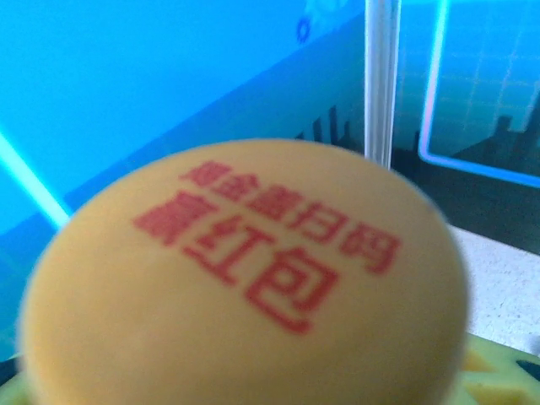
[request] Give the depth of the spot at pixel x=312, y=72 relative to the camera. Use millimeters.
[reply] 430 millimeters
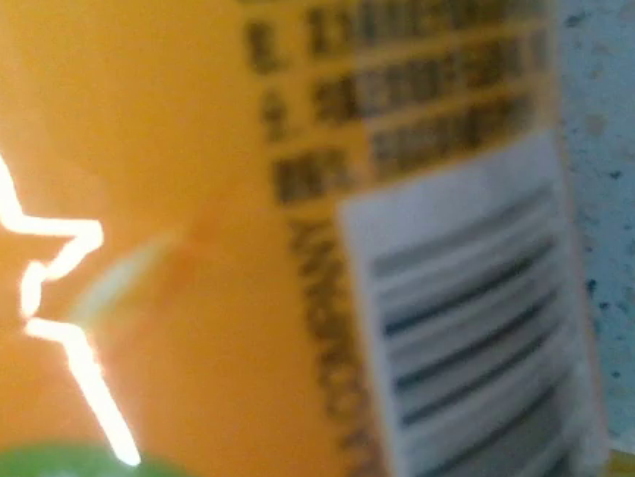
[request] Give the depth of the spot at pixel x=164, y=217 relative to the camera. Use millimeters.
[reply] 40 millimeters
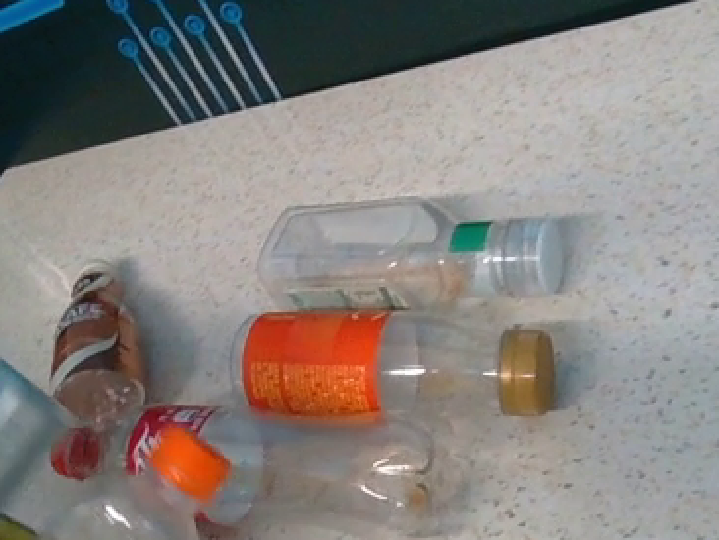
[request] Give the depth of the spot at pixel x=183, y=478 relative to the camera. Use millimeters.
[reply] 272 millimeters
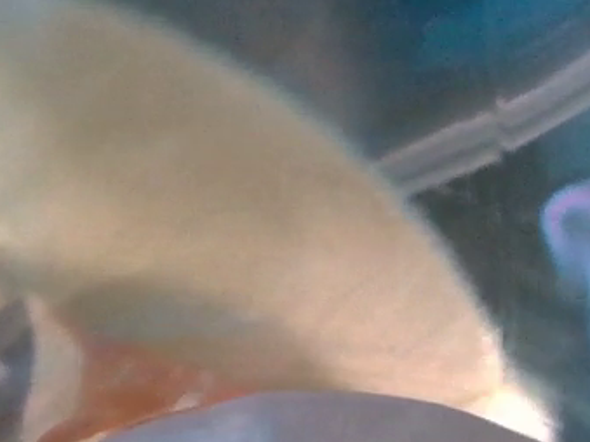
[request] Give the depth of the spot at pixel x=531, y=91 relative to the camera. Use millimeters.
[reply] 503 millimeters
